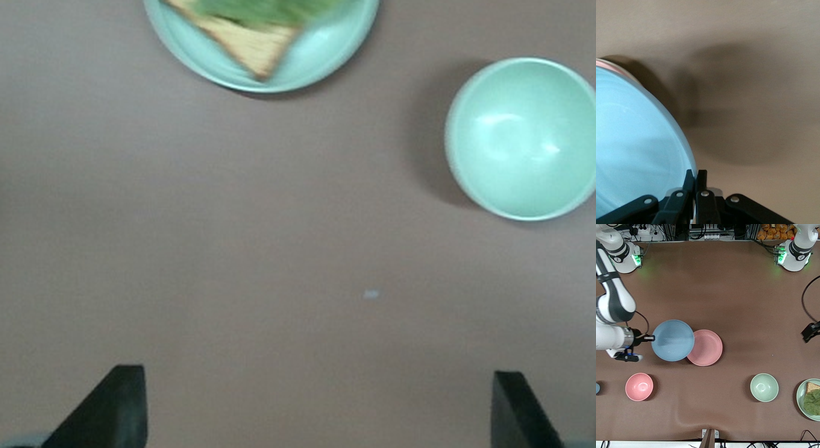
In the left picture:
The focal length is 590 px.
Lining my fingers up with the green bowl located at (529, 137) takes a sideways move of 6.5 inches right.
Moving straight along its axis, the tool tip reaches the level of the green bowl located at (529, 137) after 14.6 inches.
